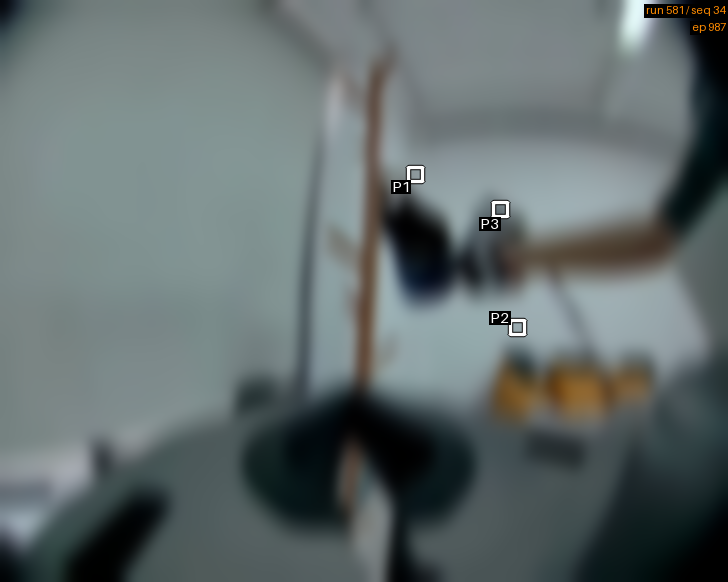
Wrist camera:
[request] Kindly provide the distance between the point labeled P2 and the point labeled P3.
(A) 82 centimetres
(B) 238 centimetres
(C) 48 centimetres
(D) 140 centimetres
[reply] (D) 140 centimetres
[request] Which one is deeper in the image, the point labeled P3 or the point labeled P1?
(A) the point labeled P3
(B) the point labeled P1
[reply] (B) the point labeled P1
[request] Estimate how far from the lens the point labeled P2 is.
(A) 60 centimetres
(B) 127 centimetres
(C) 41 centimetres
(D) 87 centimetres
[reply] (B) 127 centimetres
